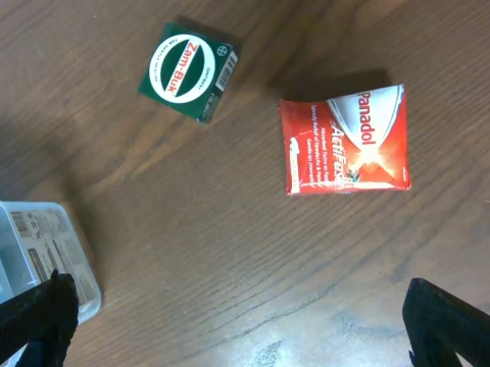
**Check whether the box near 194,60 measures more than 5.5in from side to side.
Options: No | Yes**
No

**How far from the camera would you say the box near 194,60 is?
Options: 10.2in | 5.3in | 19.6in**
10.2in

